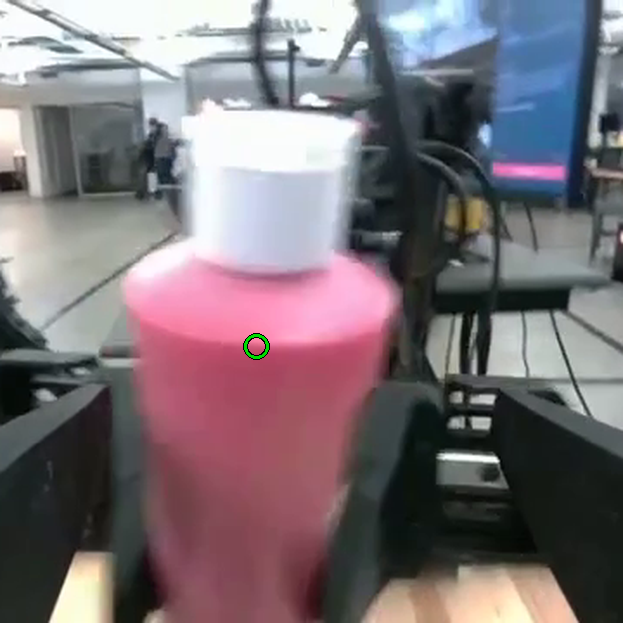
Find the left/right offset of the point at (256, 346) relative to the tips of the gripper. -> Left: 0.9 cm.
